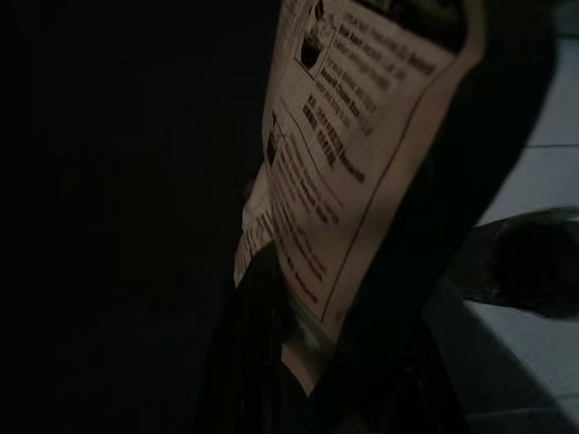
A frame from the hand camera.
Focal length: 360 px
The z-distance from the camera to the surface at (335,135) is 63 millimetres.
The distance of the surface at (254,269) from the surface at (315,316) is about 19 millimetres.
Between the surface at (519,79) and the surface at (301,270), the one more in the foreground is the surface at (519,79).
